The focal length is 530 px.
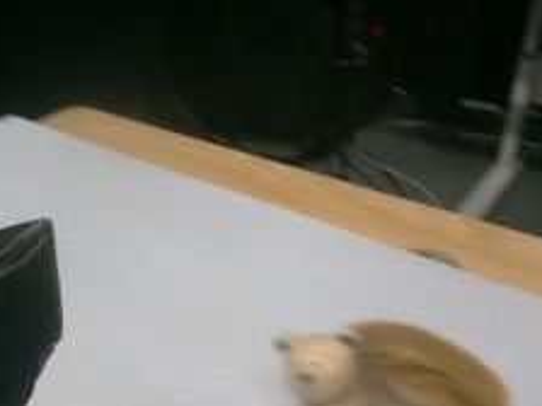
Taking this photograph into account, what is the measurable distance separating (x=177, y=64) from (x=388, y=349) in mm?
1572

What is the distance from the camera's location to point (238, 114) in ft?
5.66

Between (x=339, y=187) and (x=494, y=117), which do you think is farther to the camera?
(x=494, y=117)

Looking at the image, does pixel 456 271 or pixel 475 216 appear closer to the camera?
pixel 456 271

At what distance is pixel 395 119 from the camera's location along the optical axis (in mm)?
2088

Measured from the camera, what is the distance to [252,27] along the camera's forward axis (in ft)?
5.06

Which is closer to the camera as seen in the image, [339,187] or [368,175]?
[339,187]

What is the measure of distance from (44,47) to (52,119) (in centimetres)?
68.2

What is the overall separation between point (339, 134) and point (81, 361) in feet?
5.39

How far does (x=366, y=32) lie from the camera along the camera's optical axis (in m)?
2.04

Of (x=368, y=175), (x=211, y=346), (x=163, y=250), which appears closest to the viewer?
(x=211, y=346)

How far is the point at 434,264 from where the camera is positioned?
38.6cm

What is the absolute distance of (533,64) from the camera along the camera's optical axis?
1.50 meters

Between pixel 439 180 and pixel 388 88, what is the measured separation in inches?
23.27

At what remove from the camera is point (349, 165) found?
178.1 cm

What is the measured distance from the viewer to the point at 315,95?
1.66 meters

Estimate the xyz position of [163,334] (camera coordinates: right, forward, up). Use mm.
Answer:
(-70, 339, -85)

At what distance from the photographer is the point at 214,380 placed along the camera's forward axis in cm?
30.5

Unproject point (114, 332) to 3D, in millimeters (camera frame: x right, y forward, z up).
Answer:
(-103, 342, -85)

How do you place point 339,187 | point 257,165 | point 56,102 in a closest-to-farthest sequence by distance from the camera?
point 339,187 < point 257,165 < point 56,102

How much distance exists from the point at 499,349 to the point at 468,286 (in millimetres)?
58

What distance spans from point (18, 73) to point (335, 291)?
3.685 feet

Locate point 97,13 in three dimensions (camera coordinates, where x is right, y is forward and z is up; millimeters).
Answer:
(-465, 1406, 510)
